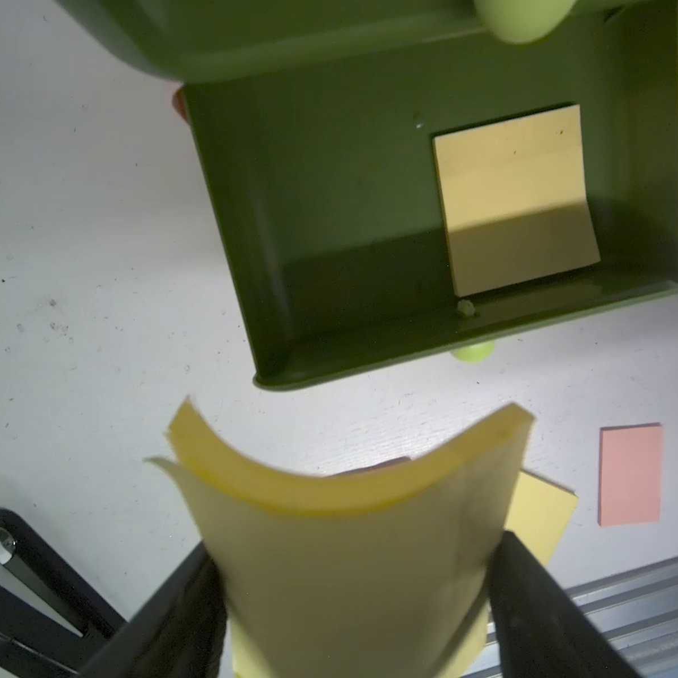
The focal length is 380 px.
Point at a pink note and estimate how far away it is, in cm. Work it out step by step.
Pixel: (631, 446)
Endpoints: (629, 524), (632, 427)
Size in pixels = √((632 - 629)² + (524 - 427)²) = 97 px
Real size ≈ 7.8 cm
Depth = focal length · real size / size in pixels = 380 · 7.8 / 97 = 30.6 cm
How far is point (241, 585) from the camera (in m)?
0.084
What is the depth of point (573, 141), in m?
0.198
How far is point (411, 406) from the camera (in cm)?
29.0
